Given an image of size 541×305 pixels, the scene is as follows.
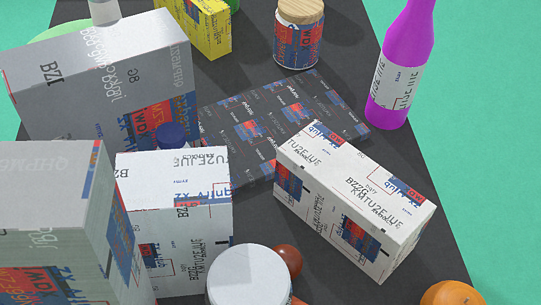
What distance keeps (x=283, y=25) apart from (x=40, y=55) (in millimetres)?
357

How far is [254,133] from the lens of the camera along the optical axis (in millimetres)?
660

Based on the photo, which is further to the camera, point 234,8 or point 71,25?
point 234,8

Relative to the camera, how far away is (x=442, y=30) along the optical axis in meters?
1.969

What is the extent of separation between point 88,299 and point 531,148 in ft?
5.277

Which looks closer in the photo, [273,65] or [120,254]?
[120,254]

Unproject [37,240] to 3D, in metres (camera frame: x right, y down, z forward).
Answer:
(-0.113, 0.043, 0.237)

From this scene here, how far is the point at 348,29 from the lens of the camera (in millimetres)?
838

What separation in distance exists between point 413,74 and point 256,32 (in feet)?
1.008

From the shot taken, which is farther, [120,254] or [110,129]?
[110,129]

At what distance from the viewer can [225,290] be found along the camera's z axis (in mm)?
391

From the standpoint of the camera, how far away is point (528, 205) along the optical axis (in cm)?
143.9

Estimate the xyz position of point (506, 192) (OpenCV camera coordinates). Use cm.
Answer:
(70.9, 11.9, 146.6)

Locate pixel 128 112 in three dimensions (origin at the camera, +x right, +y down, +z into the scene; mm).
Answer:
(-145, -41, 498)

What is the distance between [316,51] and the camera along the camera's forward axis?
747 millimetres

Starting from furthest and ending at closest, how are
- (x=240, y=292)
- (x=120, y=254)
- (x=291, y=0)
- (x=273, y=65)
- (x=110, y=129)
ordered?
1. (x=273, y=65)
2. (x=291, y=0)
3. (x=110, y=129)
4. (x=240, y=292)
5. (x=120, y=254)

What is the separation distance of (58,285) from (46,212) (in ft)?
0.205

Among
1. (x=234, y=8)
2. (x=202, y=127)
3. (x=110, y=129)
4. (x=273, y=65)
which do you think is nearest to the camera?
(x=110, y=129)

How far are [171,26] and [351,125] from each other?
11.73 inches

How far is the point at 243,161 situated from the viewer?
629mm

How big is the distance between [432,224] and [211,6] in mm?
433

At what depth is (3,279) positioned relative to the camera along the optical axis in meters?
0.266

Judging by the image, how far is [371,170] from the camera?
52.8 centimetres
